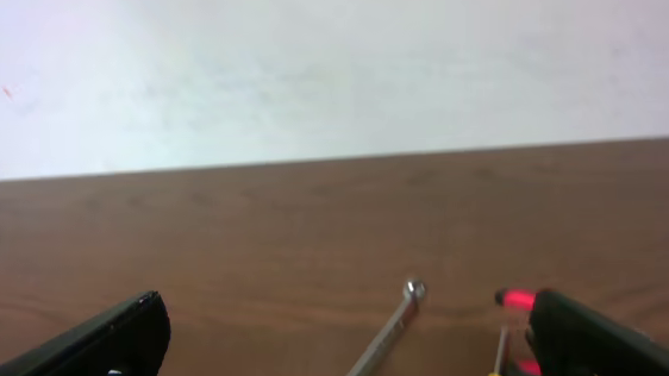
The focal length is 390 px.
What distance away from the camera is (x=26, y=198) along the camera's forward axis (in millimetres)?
691

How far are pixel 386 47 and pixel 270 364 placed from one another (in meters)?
0.425

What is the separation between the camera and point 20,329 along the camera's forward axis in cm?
39.6

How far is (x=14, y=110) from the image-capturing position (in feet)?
2.321

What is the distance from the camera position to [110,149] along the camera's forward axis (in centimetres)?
71.4

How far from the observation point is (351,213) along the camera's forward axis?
49.1cm

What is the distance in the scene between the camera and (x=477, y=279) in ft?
1.188

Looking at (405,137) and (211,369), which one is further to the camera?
(405,137)

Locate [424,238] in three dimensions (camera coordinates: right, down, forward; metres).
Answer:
(0.099, 0.056, 0.425)

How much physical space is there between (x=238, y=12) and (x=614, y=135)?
57.2cm

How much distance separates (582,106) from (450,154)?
0.631 feet

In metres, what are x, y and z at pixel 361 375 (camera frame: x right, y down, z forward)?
(0.021, 0.143, 0.295)

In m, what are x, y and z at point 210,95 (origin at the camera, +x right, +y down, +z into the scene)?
(-0.200, -0.149, 0.623)

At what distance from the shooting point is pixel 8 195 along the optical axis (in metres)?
0.709

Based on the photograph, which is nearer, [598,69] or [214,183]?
[598,69]

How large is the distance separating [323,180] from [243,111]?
178mm

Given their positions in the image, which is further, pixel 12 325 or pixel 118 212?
pixel 118 212

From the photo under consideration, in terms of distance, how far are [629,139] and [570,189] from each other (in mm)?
177

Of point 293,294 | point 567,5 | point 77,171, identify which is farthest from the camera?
point 77,171

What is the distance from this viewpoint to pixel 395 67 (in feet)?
1.799

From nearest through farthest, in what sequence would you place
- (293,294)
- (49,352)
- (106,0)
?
1. (49,352)
2. (293,294)
3. (106,0)

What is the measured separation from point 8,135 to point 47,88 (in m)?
0.155

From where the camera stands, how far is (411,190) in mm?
516
